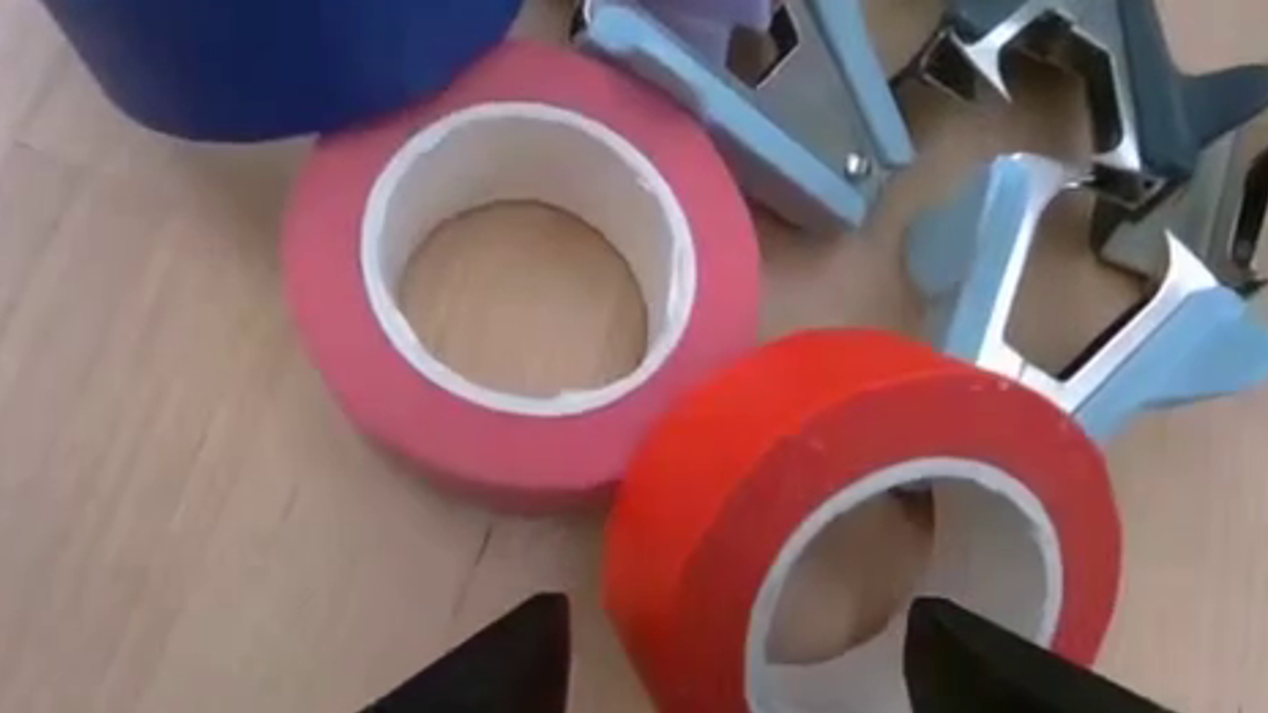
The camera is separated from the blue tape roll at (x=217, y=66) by 4.0 inches.
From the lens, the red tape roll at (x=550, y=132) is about 4.7 inches away.
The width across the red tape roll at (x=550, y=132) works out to 2.3 inches.
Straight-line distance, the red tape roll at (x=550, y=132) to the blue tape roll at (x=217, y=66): 1.6 inches.
